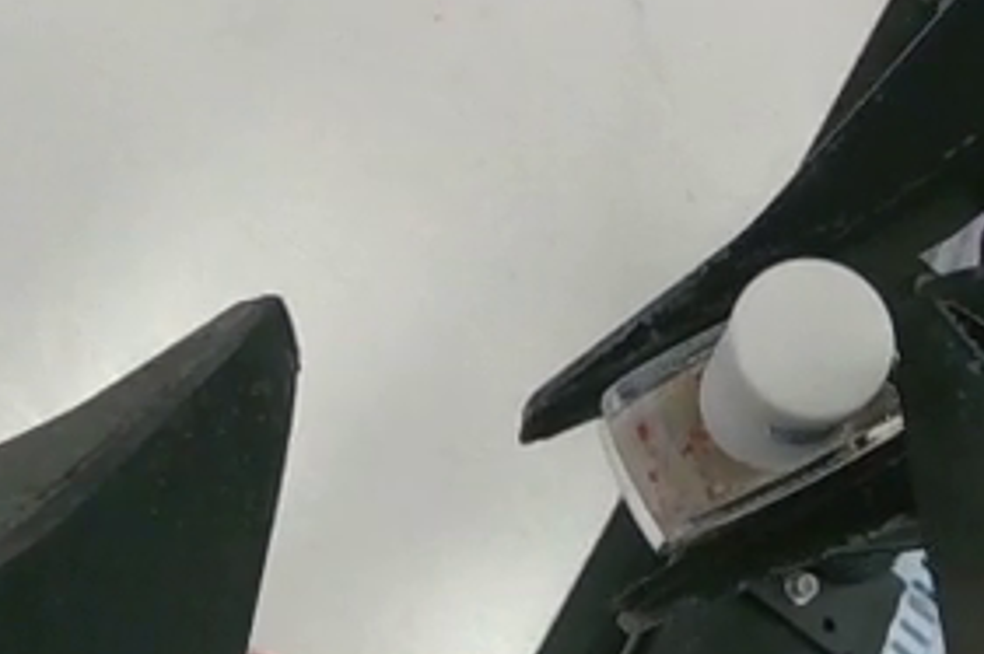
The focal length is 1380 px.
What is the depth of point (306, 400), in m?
0.52
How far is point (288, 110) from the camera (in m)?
0.56
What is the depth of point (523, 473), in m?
0.55
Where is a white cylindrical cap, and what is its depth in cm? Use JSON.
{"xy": [807, 347], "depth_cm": 13.8}
